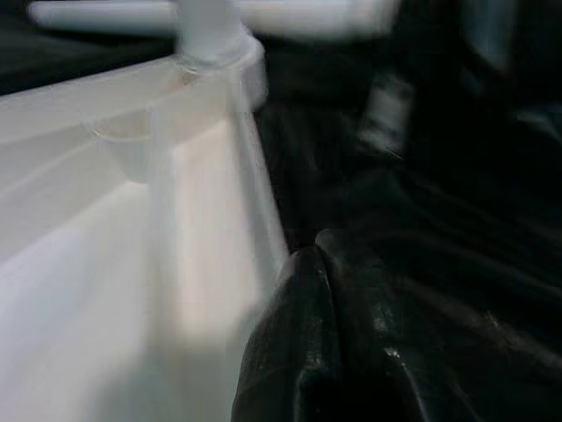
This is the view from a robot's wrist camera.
1. Depth of point (371, 327) from the viewer?
60 millimetres
2. Please give distance of point (259, 344) from point (293, 278).
16 millimetres
3. How far from the camera would you say point (293, 278) is?
76 millimetres
